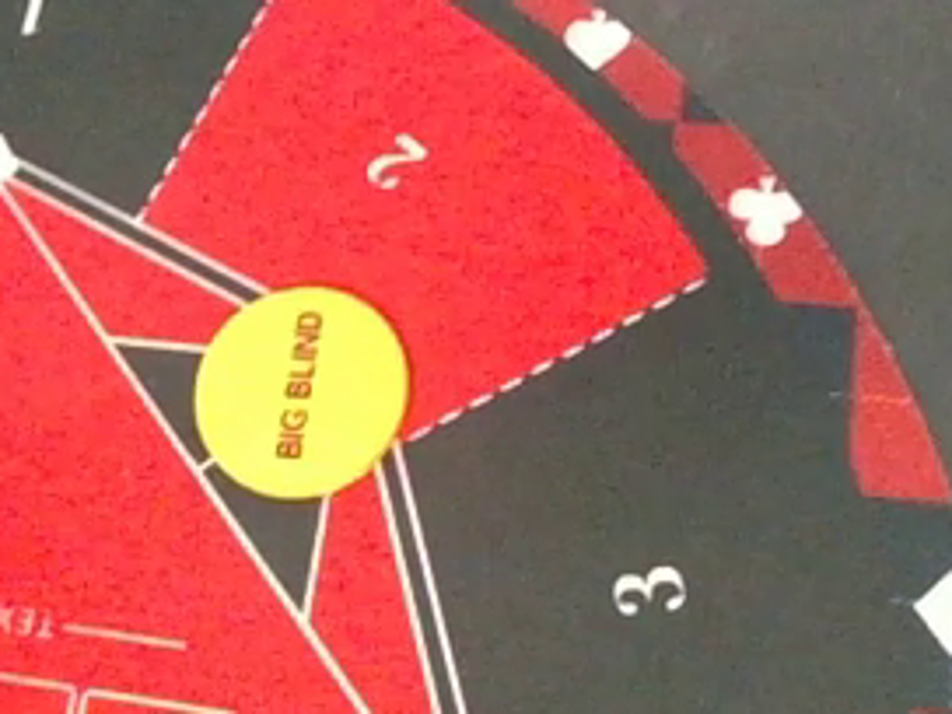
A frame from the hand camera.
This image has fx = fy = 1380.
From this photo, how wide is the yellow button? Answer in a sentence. The yellow button measures 0.048 m across.
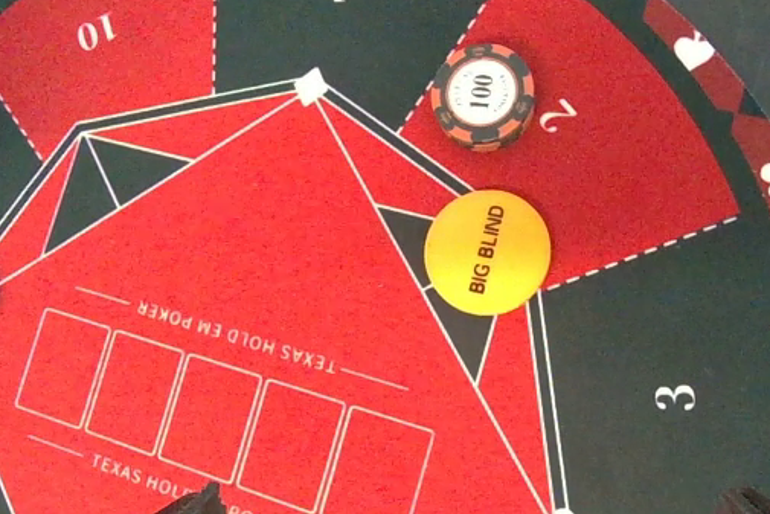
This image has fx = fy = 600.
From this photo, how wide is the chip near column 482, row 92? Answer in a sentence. The chip near column 482, row 92 measures 0.040 m across.
